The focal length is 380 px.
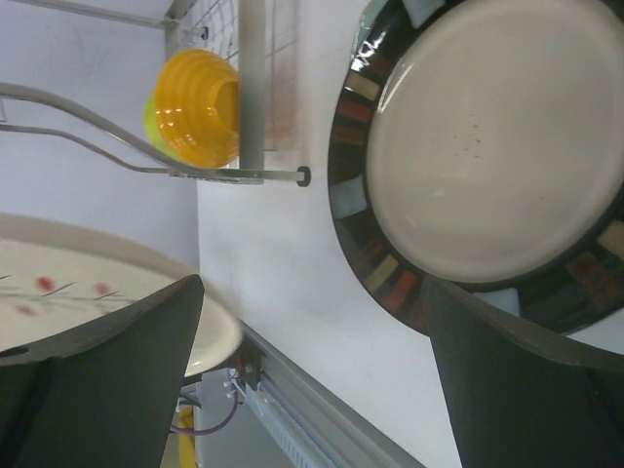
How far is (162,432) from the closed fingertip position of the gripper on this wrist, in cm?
7.0

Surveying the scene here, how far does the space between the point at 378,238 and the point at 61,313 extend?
190mm

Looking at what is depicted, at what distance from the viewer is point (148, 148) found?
1.125 ft

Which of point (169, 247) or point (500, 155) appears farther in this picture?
point (169, 247)

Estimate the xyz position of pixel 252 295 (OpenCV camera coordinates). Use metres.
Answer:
(-0.098, 0.090, 0.607)

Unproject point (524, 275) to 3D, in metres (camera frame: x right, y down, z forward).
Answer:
(0.104, 0.018, 0.186)

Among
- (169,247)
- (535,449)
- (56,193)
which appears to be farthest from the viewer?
(169,247)

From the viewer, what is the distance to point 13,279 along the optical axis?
0.163 m

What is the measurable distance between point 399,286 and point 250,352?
42.1cm

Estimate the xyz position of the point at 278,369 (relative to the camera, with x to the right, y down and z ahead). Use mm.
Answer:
(-49, 183, 534)

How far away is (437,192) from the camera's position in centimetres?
23.6

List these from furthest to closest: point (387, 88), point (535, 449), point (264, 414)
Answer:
point (264, 414) → point (387, 88) → point (535, 449)

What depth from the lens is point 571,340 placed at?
3.22 inches

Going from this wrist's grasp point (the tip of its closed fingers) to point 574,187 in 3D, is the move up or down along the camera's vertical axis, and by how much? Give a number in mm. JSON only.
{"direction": "up", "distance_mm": 41}

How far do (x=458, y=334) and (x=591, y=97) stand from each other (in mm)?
132

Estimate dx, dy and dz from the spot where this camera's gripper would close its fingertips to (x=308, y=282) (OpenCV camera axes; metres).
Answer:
(-0.004, 0.033, 0.301)

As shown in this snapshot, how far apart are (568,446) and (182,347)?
0.351 ft

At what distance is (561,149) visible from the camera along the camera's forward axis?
17.7cm

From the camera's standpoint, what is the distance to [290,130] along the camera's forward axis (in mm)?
467

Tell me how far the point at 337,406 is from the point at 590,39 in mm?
375

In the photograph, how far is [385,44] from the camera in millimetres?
258

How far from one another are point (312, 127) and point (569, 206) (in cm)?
29.8

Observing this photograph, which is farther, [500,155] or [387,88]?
[387,88]

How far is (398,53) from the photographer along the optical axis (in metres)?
0.255

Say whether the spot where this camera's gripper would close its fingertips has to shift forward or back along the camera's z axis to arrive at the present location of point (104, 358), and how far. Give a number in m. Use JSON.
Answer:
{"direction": "back", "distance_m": 0.069}

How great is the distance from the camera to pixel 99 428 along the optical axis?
0.260 ft

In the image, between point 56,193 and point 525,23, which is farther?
point 56,193
